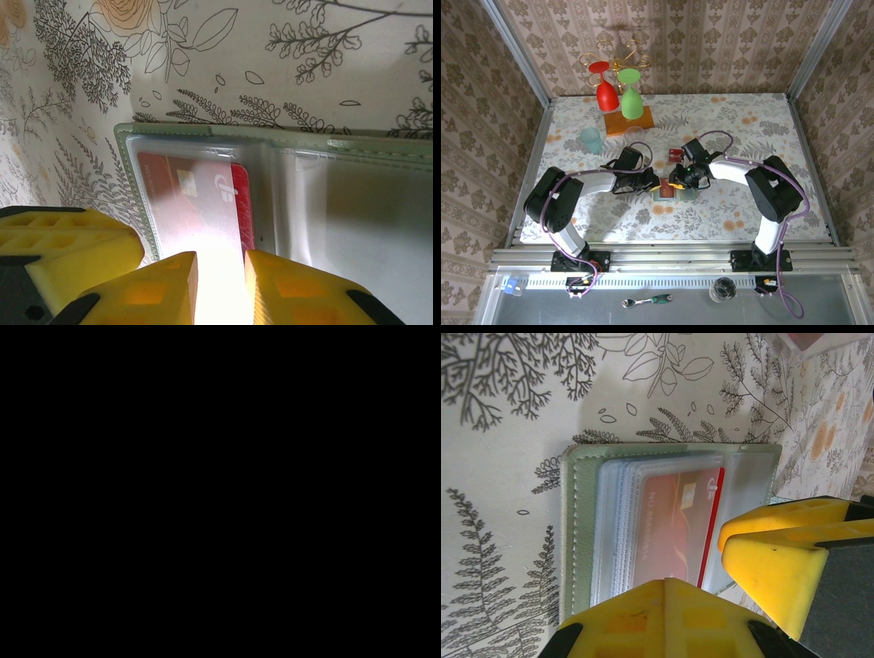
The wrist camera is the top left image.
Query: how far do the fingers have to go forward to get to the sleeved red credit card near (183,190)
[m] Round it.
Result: Around 0.02 m to go.
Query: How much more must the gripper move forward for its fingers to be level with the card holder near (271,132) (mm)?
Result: 13 mm in the pointing direction.
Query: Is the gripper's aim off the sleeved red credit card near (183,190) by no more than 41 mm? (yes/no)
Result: yes
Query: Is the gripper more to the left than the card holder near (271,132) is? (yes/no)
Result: yes
